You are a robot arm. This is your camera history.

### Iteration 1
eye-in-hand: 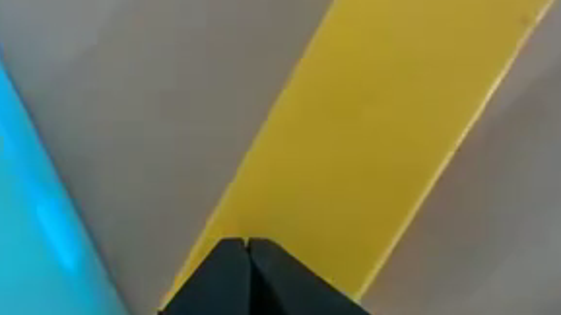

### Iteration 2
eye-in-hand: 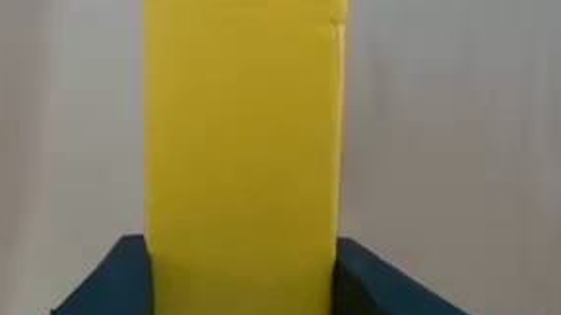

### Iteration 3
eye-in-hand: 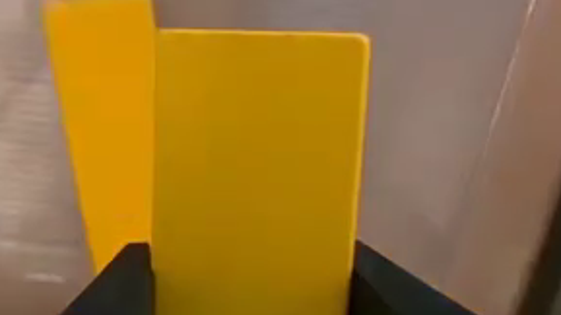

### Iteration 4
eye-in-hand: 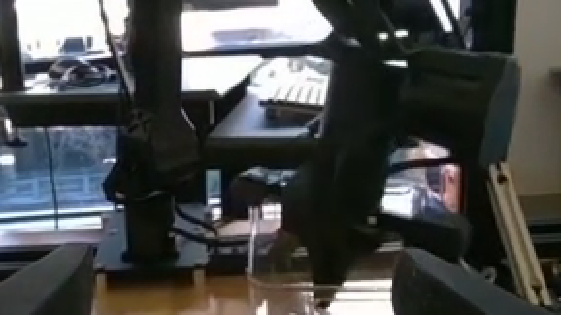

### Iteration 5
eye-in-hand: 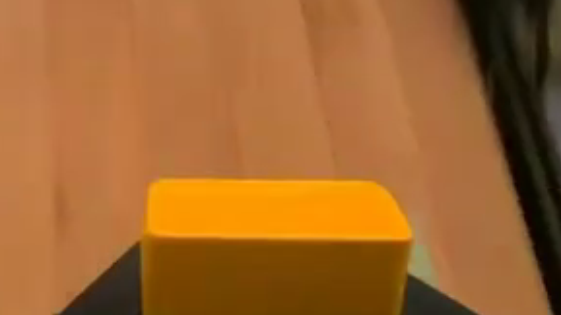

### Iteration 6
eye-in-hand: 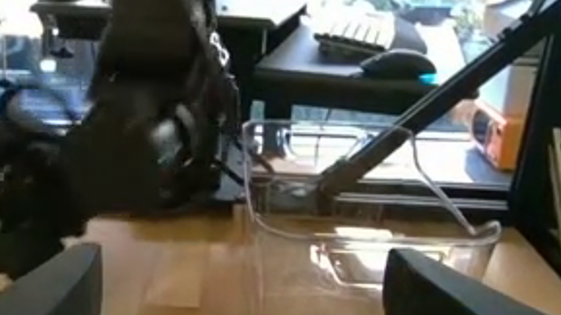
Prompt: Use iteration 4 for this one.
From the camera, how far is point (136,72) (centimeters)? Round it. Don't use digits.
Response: Sixty-three centimetres.

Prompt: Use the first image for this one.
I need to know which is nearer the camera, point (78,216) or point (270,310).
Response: Point (270,310).

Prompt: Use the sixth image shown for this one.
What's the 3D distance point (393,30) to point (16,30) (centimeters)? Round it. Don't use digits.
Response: Two hundred four centimetres.

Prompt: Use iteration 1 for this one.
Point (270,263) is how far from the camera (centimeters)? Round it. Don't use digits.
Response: Nine centimetres.

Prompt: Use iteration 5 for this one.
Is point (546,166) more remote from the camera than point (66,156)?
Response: Yes.

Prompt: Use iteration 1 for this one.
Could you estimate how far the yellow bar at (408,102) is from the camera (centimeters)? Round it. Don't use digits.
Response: Eleven centimetres.

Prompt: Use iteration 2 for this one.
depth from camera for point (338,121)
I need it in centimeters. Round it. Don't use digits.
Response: Ten centimetres.

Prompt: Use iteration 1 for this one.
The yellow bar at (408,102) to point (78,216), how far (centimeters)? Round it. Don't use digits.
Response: Seven centimetres.

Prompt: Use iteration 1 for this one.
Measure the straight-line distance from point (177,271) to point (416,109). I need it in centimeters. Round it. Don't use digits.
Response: Six centimetres.

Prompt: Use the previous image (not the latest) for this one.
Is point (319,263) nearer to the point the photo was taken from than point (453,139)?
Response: Yes.

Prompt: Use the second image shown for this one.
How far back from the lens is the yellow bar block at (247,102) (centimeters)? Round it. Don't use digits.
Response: Nine centimetres.

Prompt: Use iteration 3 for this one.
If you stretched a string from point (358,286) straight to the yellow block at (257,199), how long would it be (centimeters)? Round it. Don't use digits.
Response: Two centimetres.

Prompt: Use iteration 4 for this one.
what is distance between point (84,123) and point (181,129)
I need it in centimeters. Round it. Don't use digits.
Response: Fifty-three centimetres.

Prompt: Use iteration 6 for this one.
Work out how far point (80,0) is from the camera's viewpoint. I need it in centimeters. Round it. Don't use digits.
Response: One hundred sixteen centimetres.

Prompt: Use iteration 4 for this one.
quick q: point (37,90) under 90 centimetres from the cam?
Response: No.

